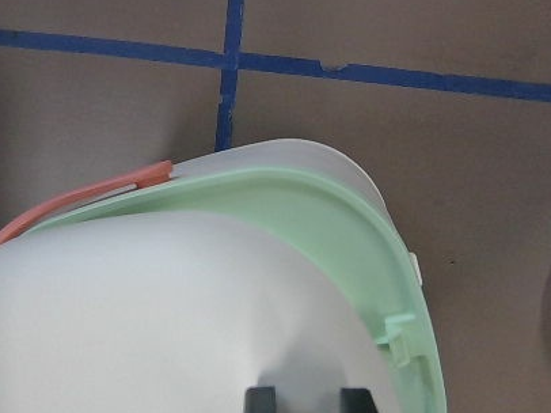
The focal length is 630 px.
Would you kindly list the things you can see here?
White and pale green plastic pieces, reddish-orange strip, blue lines, brown surface, dark gripper tips
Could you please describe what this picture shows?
A close-up from above shows rounded white and pale green plastic pieces with a reddish-orange strip, resting on a brown surface marked with crossing blue lines, with two dark gripper tips at the bottom edge.
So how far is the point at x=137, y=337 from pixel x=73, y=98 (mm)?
249mm
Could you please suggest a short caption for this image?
Curved plastic pieces on a blue-lined brown surface
